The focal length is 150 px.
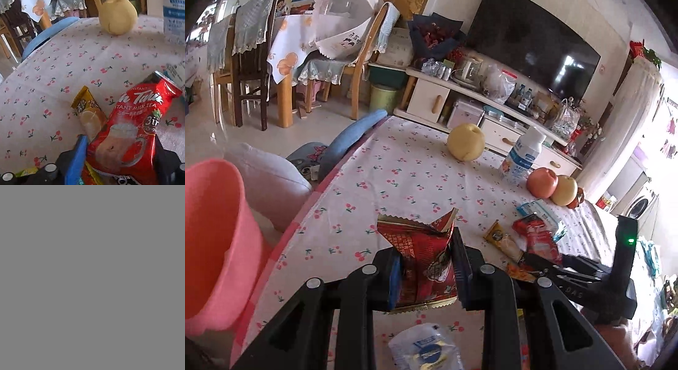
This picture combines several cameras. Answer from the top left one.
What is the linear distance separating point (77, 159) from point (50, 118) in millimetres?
111

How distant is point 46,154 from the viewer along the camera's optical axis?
0.157 m

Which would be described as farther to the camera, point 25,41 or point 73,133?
point 25,41

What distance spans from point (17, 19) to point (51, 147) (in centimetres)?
149.2

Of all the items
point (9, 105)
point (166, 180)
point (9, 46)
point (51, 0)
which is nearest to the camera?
point (166, 180)

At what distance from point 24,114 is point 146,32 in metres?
0.270

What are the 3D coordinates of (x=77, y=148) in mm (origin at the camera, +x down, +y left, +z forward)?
(37, 11, 99)

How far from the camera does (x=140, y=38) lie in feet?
0.865

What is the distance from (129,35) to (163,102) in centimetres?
21.0

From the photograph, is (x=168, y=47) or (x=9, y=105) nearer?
(x=168, y=47)

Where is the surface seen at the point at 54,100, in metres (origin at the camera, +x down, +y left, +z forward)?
(0.011, 0.055, 0.213)

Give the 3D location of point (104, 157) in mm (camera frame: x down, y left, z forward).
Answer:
(46, -7, 100)

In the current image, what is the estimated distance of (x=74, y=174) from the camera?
3.12 inches

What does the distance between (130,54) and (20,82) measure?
0.214 meters

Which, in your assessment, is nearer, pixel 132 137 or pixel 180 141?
pixel 132 137

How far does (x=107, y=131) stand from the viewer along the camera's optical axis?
11.7cm

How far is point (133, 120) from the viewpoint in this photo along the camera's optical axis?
0.109m

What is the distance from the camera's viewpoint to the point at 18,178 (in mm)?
70

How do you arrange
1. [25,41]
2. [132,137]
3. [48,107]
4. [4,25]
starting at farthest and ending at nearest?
[25,41], [4,25], [48,107], [132,137]

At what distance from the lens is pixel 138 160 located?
8.3 centimetres

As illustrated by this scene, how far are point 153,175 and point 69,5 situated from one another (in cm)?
150.2

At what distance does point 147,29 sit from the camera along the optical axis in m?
0.288

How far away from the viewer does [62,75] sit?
0.826ft
